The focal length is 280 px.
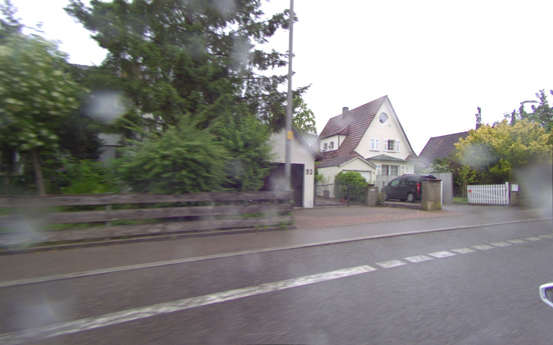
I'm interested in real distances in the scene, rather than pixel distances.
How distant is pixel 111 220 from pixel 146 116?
4.06 meters

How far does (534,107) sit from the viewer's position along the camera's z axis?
17664 mm

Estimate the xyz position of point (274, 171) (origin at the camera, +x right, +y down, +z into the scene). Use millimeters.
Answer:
(-183, -128, 13652)

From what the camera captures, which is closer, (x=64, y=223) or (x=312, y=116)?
(x=64, y=223)

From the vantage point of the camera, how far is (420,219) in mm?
8471

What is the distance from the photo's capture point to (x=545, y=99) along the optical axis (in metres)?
18.2

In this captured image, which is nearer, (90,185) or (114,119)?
(90,185)

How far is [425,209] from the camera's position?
10.6 metres

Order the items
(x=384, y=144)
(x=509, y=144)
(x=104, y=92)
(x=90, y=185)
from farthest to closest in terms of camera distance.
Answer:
1. (x=384, y=144)
2. (x=509, y=144)
3. (x=104, y=92)
4. (x=90, y=185)

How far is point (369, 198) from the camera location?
1512cm

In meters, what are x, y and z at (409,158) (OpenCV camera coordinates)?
(14.75, -1.78, 31.92)

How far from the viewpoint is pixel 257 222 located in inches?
272

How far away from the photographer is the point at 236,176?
7.89 m

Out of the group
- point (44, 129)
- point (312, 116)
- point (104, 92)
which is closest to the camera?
point (44, 129)

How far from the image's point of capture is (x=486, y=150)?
621 inches

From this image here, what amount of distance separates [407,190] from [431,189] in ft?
22.4

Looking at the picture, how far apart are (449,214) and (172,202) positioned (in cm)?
899

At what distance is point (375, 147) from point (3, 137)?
29857 millimetres

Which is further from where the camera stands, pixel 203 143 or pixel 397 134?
pixel 397 134

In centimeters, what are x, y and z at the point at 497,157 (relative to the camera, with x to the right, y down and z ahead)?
(1137, -83, 1475)

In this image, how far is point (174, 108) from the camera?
798 cm

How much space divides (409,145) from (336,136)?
8185 mm

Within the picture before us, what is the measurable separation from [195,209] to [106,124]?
12.8 feet
